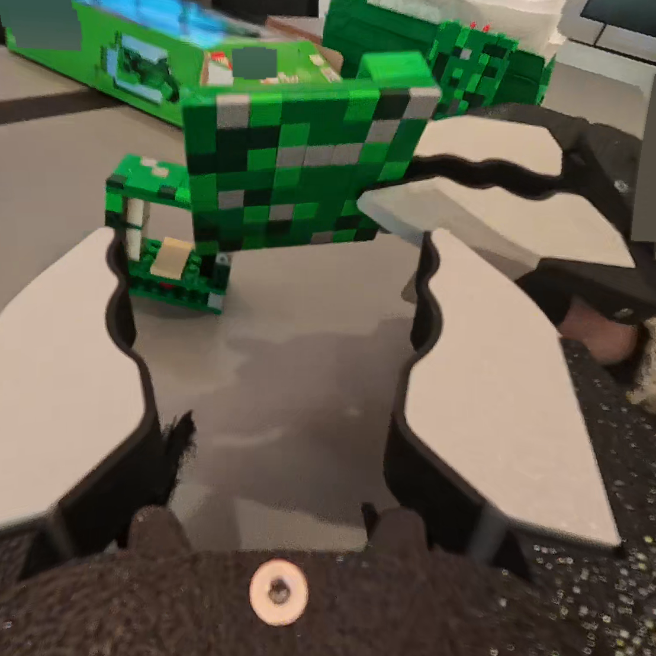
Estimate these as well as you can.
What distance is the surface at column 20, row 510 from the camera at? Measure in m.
roughly 0.060 meters
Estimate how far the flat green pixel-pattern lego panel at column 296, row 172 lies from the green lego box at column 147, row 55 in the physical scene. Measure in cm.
roughly 36.8 centimeters
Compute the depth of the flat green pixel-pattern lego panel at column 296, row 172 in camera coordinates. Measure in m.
roughly 0.131 meters
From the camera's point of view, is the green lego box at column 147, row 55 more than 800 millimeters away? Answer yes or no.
no
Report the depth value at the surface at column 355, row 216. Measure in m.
roughly 0.157 meters
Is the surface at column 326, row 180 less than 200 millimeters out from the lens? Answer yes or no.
yes
